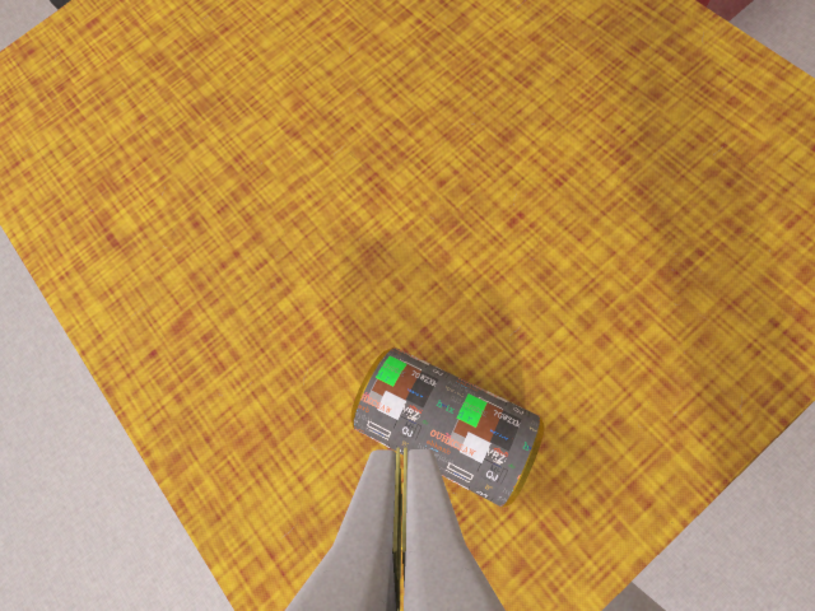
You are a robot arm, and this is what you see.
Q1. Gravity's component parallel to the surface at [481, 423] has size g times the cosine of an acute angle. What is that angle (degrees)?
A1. around 73°

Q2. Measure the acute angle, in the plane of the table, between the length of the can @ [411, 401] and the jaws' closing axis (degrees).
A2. around 28°

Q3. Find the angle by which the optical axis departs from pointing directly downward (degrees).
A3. around 17°

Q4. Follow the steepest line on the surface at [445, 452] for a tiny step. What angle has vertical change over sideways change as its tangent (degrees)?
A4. around 32°

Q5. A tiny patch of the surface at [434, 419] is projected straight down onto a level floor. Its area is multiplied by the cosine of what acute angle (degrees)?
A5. around 3°

